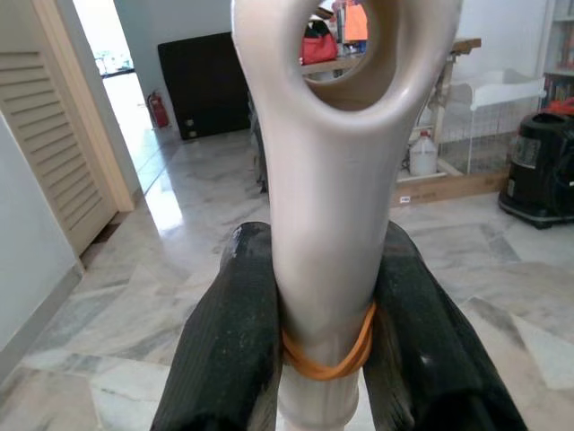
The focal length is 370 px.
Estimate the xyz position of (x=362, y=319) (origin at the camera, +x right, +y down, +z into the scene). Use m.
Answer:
(0.014, 0.021, 0.071)

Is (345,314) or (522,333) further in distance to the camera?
(522,333)

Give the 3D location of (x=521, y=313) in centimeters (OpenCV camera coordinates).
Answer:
(69.1, 30.0, 109.1)

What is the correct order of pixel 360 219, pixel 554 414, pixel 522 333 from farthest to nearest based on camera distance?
1. pixel 522 333
2. pixel 554 414
3. pixel 360 219

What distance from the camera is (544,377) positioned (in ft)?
3.02

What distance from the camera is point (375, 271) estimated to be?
6.7cm

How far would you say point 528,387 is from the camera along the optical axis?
0.90 m

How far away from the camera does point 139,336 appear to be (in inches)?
48.83

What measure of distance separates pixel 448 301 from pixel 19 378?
1497 mm

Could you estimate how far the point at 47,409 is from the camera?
3.391 ft

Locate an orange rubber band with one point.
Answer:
(325, 369)

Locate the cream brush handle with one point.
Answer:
(332, 216)

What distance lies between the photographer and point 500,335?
40.74 inches

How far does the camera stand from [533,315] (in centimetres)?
107.9

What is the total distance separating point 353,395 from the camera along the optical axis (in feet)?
0.32

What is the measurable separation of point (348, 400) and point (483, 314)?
119.0cm

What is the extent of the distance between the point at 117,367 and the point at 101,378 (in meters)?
0.05

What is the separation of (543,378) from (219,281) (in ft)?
3.75

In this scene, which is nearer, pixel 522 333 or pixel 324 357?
pixel 324 357
